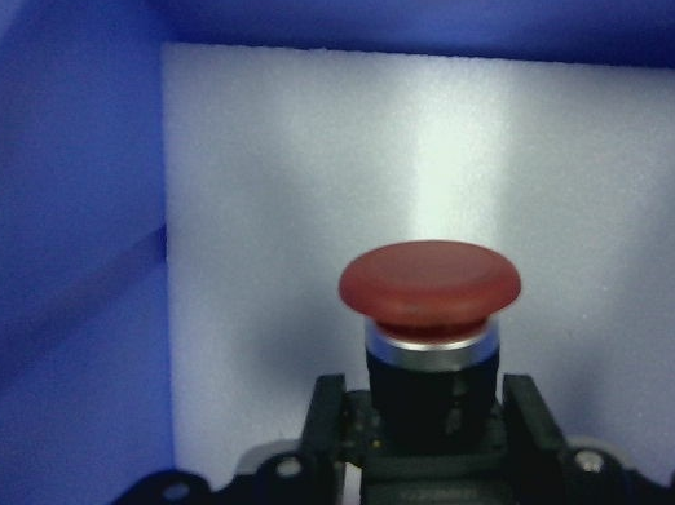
Q1. Let's figure out how wide the red button seen at (x=429, y=279) is. [inches]
A1. Around 1.7 inches

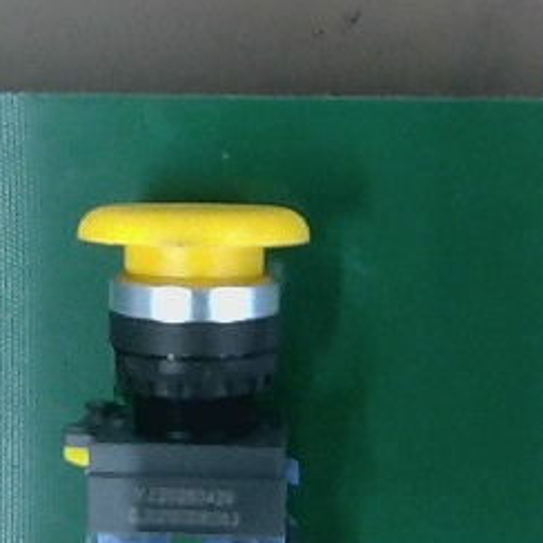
Q2. Let's figure out how wide the yellow cap seen at (x=190, y=223) is. [inches]
A2. Around 0.6 inches

